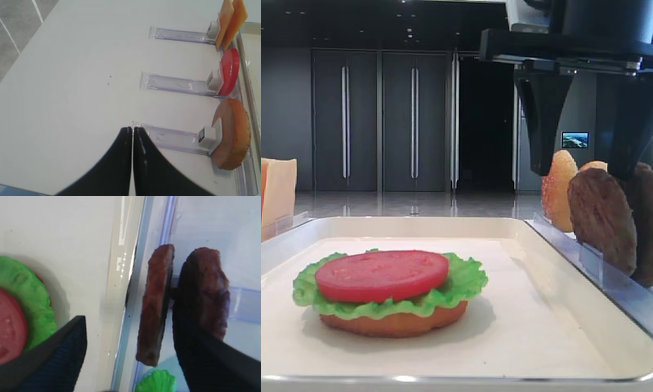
Sideways adjustment for the tray at (x=246, y=304)?
(A) left 119 mm
(B) right 119 mm
-> B
Determine if the end effector, advanced 100 mm along its pointing direction, would still be short of the tray at (x=246, y=304).
(A) No
(B) Yes
-> A
